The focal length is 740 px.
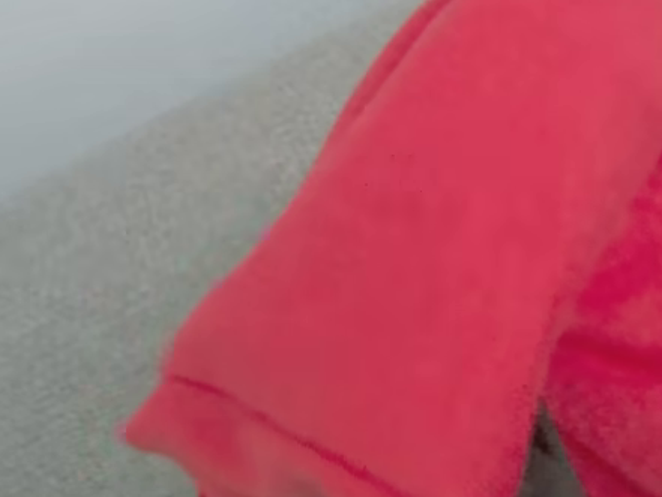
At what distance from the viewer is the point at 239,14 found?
376mm

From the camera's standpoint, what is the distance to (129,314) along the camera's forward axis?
265 mm

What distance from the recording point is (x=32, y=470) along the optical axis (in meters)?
0.248

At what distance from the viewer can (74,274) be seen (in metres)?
0.284
